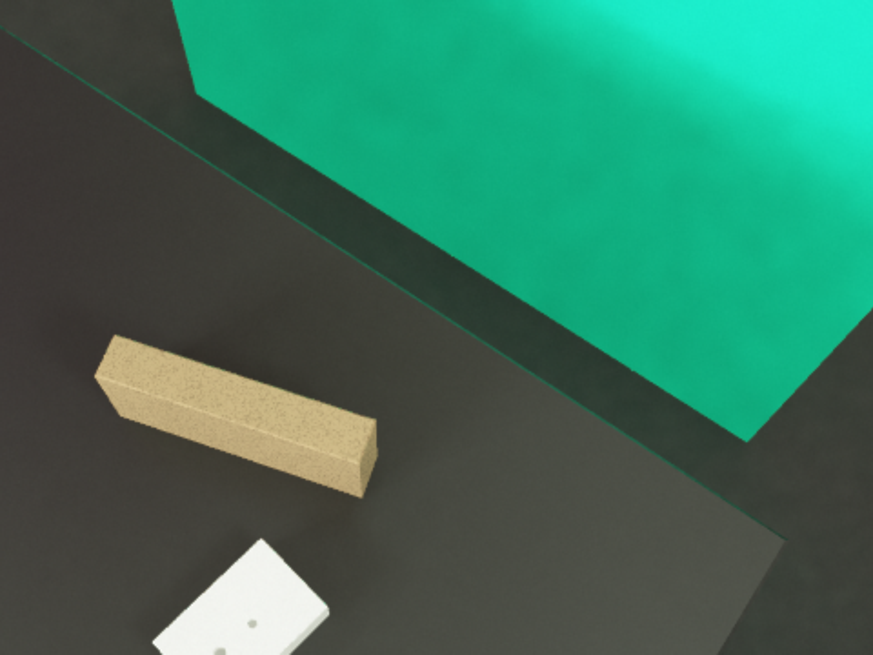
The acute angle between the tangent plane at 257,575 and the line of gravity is 90°.
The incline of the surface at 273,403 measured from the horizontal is 0°.
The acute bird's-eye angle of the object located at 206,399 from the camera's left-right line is 18°.
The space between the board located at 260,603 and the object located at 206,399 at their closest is 37mm.
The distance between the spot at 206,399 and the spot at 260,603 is 92mm.
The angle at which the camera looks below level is 66°.
